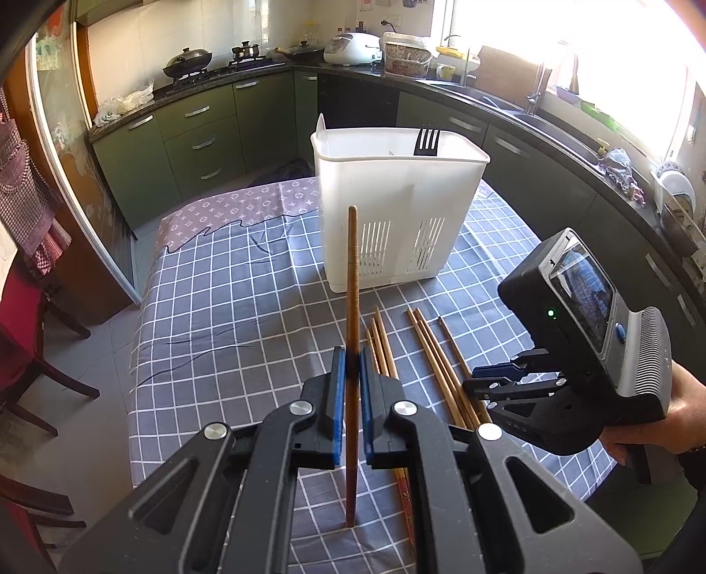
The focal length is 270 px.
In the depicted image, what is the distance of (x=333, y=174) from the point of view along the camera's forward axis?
0.175m

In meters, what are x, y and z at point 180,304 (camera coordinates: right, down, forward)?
(-0.202, 0.018, 0.276)

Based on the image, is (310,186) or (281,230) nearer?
(281,230)

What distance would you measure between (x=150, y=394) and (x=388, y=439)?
0.264 meters

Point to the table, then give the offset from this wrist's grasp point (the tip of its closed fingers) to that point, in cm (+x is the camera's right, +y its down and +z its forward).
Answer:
(220,287), offset (-15.2, -3.7, 16.3)

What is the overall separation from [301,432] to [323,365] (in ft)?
0.570

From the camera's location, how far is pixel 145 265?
1239mm

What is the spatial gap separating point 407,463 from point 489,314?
0.850 feet

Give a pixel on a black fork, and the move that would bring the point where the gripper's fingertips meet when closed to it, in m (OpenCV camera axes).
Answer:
(427,142), offset (0.074, -0.175, 0.094)

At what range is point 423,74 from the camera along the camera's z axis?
2.939ft

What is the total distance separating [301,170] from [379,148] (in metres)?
1.734

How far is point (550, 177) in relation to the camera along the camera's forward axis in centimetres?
59.1

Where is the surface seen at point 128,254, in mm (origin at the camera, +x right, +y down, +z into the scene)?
(-1260, -200, 1152)

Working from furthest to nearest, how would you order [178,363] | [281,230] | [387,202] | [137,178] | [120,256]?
1. [137,178]
2. [120,256]
3. [281,230]
4. [178,363]
5. [387,202]

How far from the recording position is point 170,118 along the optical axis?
1.016 metres

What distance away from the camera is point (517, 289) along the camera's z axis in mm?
114

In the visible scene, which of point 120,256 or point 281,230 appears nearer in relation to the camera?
point 281,230

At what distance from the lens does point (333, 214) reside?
205 mm

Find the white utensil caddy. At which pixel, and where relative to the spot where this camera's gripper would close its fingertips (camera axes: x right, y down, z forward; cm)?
(388, 212), offset (3.1, -9.7, 8.3)

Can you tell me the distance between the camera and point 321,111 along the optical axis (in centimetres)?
130.9
